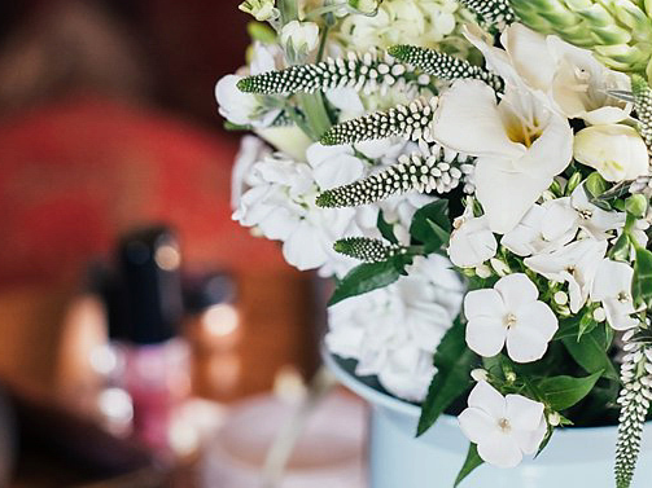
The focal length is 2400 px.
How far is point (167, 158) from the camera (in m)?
1.182
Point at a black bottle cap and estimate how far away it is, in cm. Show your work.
Location: (148, 288)
Endpoints: (144, 344), (153, 225)
Size in pixels = √((153 - 144)² + (344 - 225)²) = 119 px
Actual size ≈ 4.3 cm
Depth = focal length × actual size / size in pixels = 2400 × 4.3 / 119 = 86.7 cm
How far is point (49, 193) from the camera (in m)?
1.148
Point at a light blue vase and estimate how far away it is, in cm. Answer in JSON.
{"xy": [561, 453], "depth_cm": 59.1}
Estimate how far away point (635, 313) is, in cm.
55.8
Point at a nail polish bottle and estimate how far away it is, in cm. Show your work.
Location: (149, 333)
Endpoints: (145, 228), (156, 448)
Size in pixels = √((156 - 145)² + (448 - 228)²) = 220 px
Actual size ≈ 8.1 cm
Depth = focal length × actual size / size in pixels = 2400 × 8.1 / 220 = 88.4 cm
